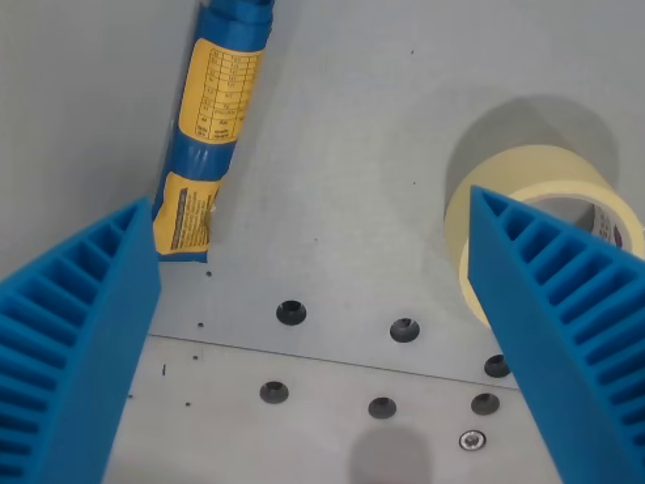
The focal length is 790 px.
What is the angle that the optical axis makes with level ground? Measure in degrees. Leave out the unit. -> 62
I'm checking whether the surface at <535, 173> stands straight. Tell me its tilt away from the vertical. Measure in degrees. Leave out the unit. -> 0
